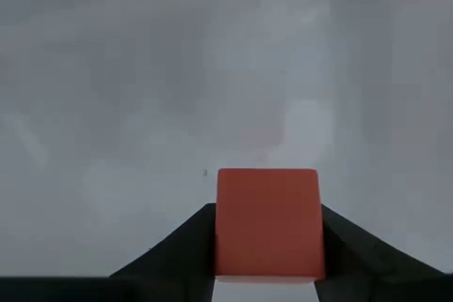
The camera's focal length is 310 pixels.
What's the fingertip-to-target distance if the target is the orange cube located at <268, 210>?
approx. 2.8 cm
